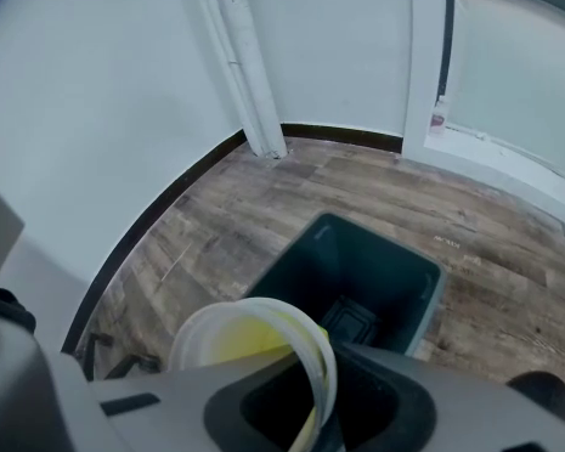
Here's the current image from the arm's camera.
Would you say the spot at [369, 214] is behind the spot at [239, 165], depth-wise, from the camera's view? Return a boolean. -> false
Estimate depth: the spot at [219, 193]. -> 94.2 cm
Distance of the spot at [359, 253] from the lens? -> 24.6 cm
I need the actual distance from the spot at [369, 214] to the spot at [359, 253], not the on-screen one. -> 37.6 cm
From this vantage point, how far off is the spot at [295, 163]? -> 90.8 cm
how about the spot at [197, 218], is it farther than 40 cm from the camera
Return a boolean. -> true
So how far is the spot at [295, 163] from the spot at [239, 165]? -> 35.0 cm
